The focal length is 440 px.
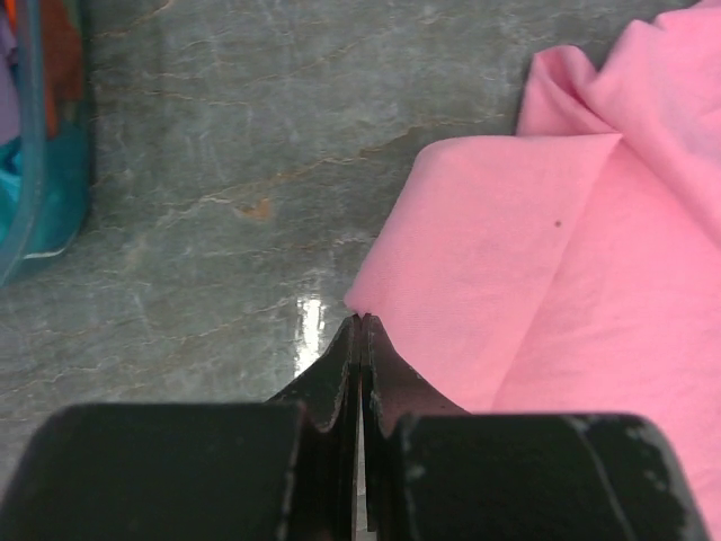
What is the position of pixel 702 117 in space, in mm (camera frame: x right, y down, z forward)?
(178, -82, 231)

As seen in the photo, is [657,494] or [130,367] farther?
[130,367]

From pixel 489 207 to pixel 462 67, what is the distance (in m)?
0.086

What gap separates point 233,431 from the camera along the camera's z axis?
0.033 metres

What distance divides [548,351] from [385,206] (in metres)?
0.121

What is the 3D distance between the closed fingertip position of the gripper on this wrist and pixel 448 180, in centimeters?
10.6

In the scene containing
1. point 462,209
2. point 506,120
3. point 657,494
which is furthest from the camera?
point 506,120

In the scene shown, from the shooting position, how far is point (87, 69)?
0.258 m

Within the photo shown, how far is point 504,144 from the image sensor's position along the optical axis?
0.731 ft

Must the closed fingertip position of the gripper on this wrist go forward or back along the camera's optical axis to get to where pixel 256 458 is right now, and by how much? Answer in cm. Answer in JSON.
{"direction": "back", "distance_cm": 11.8}

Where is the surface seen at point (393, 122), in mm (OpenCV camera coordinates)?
(15, -85, 251)

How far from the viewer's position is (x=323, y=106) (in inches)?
9.95

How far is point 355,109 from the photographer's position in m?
0.252

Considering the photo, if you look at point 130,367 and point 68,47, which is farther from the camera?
point 130,367

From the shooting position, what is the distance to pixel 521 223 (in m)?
0.231

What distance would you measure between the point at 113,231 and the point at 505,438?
28.2 cm

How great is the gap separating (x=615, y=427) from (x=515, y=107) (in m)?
0.247

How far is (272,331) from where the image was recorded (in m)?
0.256

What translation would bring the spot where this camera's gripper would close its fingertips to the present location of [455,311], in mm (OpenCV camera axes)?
(48, 2, 82)

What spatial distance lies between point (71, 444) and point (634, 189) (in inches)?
10.60

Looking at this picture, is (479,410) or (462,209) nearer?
(479,410)

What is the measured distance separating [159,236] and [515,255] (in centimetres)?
20.3

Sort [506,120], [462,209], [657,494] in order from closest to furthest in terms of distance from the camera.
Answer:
[657,494] < [462,209] < [506,120]

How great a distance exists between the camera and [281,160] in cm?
25.4

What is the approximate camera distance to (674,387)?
24.3cm

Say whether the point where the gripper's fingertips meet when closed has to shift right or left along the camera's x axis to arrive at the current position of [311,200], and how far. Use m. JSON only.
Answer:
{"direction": "left", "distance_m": 0.030}

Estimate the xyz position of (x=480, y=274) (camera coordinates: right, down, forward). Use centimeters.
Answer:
(6.0, 0.1, 23.2)
